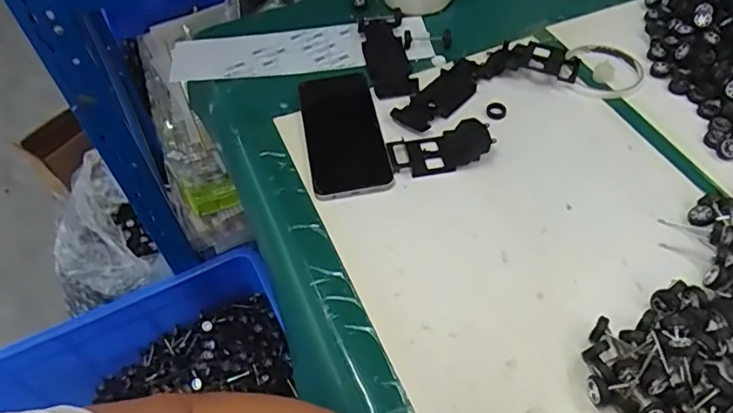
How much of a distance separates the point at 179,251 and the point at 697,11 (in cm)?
86.2

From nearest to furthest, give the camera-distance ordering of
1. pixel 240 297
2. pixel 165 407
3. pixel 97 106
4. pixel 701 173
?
pixel 165 407
pixel 701 173
pixel 97 106
pixel 240 297

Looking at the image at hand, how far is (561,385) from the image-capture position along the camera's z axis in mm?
387

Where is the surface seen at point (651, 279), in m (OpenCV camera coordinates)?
(0.225, 0.057, 0.428)

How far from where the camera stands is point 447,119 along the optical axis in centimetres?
54.5

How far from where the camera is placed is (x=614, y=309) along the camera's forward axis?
16.25 inches

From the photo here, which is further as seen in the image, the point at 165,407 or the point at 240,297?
the point at 240,297

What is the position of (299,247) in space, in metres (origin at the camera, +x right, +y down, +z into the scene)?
(-0.059, 0.036, 0.473)

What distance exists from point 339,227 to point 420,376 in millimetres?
146

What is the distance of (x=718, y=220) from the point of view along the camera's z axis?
45.0 cm

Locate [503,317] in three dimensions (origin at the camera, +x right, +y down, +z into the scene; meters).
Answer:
(0.106, 0.086, 0.419)

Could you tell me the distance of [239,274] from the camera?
0.99 meters

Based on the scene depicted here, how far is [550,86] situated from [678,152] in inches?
5.52

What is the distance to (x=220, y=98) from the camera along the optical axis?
2.007ft

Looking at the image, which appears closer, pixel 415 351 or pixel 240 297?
pixel 415 351

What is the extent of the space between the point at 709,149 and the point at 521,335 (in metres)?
0.27

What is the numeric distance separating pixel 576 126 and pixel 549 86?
0.203 feet

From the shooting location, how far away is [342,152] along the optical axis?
51.8cm

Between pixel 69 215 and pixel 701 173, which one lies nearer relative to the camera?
pixel 701 173

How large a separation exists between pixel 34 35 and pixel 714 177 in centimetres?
74.0

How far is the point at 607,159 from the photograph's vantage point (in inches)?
20.14

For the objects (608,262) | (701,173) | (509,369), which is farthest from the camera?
(701,173)

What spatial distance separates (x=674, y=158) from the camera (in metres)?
0.51
